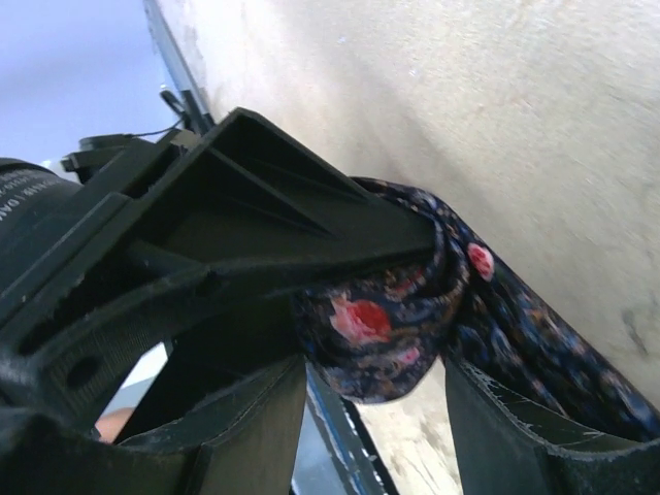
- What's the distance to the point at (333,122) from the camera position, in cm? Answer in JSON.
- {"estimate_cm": 22.2}
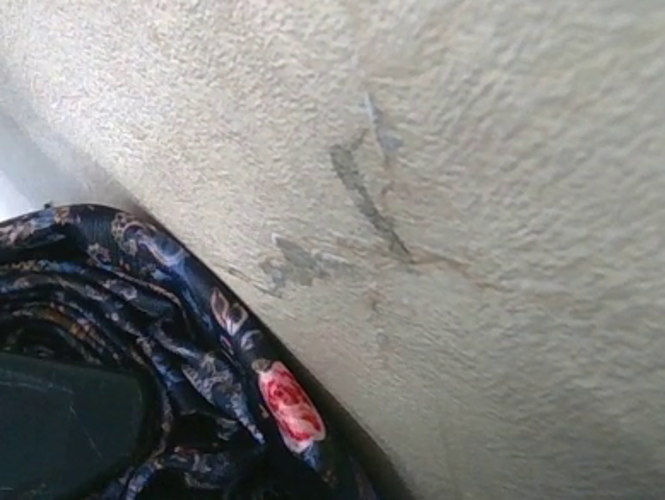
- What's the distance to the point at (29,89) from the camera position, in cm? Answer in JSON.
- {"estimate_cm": 11.5}
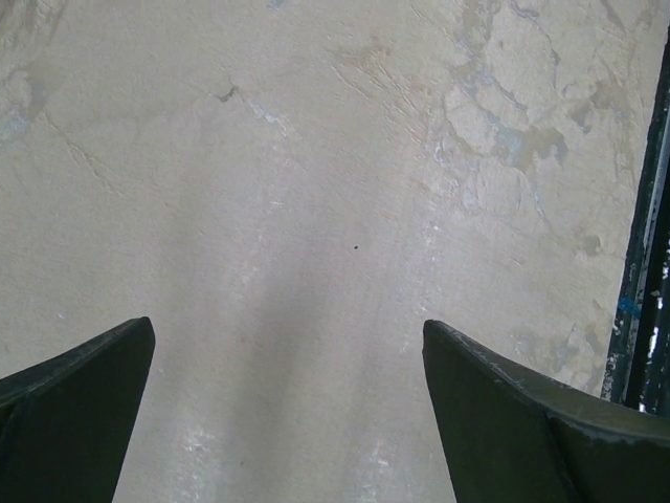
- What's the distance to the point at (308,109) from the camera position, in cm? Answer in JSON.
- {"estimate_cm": 26.2}
